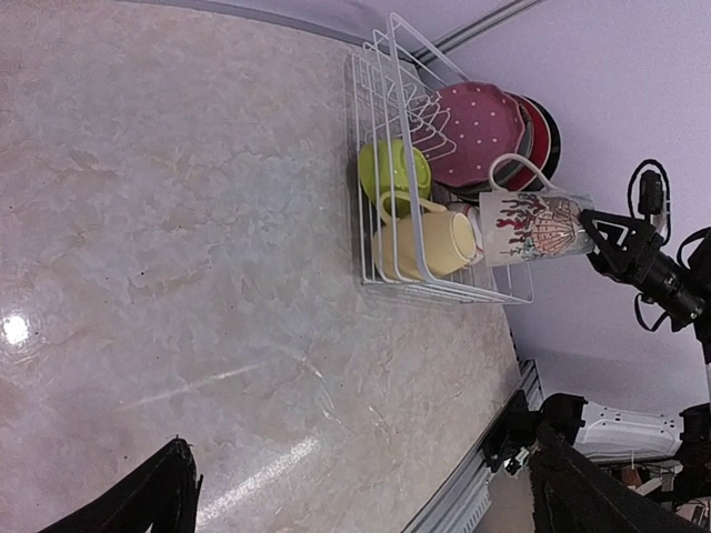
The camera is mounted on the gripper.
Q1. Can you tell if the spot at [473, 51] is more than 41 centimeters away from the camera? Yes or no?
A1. Yes.

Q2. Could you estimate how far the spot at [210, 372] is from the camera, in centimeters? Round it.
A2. 32

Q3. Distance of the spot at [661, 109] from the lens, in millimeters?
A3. 528

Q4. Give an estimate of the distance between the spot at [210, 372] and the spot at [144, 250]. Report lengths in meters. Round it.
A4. 0.12

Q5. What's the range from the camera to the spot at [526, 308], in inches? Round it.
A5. 32

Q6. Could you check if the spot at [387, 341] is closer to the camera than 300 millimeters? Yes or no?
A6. No.

